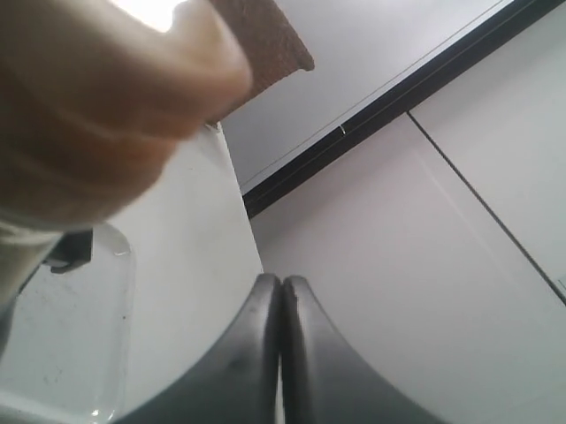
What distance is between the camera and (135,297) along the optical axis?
0.403 meters

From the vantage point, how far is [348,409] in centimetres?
6.2

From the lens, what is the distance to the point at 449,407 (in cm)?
86.4

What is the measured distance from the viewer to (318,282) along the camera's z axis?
1199mm

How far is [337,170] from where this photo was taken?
142.0 cm

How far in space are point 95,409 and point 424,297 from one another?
2.834 ft

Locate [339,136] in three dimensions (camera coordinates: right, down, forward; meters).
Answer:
(0.190, -0.187, 1.439)

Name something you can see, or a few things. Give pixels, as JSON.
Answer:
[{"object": "blurred cap", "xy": [107, 98]}]

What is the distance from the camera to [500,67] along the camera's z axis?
1.301 m

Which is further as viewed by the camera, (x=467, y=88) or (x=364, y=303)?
(x=467, y=88)

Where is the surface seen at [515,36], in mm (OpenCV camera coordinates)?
(707, -475, 1334)

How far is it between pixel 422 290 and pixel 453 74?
71.9 centimetres

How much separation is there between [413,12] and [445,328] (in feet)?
3.300

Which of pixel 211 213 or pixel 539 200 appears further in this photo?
pixel 539 200

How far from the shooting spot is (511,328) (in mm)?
888

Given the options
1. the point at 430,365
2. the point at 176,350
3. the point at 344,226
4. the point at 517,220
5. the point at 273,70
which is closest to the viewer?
the point at 176,350

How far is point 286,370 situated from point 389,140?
1331 millimetres

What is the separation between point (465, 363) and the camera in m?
0.895
